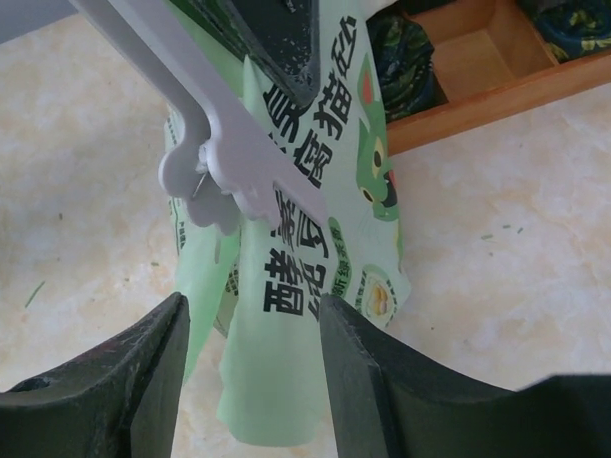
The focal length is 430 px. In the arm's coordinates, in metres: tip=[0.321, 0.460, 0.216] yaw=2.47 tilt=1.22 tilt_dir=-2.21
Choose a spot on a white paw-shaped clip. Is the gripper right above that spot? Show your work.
White paw-shaped clip: pixel (220, 175)
Where the gripper would land: (260, 308)
Error right in the image ~ -0.005 m
Error up in the image ~ 0.028 m
Image right, in the arm's axes = (cos(yaw), sin(yaw)) = (cos(2.47), sin(2.47)) = (-0.783, 0.622)
Image up, in the arm's axes = (-sin(yaw), cos(yaw)) = (-0.622, -0.783)
Move = error right * image right + error up * image up = -0.005 * (-0.783, 0.622) + 0.028 * (-0.622, -0.783) = (-0.014, -0.025) m
New position = tip + move = (0.321, 0.460) + (-0.014, -0.025) = (0.307, 0.435) m
Length of the move = sqrt((-0.014)**2 + (-0.025)**2) = 0.029 m
Lined up (within 0.02 m)? 0.029 >= 0.02, so no
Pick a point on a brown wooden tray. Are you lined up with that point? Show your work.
Brown wooden tray: pixel (496, 70)
Where the gripper would land: (260, 308)
Error right in the image ~ 0.188 m
Error up in the image ~ 0.238 m
Image right, in the arm's axes = (cos(yaw), sin(yaw)) = (cos(2.47), sin(2.47)) = (-0.783, 0.622)
Image up, in the arm's axes = (-sin(yaw), cos(yaw)) = (-0.622, -0.783)
Move = error right * image right + error up * image up = 0.188 * (-0.783, 0.622) + 0.238 * (-0.622, -0.783) = (-0.295, -0.069) m
New position = tip + move = (0.321, 0.460) + (-0.295, -0.069) = (0.026, 0.391) m
Length of the move = sqrt((-0.295)**2 + (-0.069)**2) = 0.303 m
Lined up (within 0.02 m)? 0.303 >= 0.02, so no
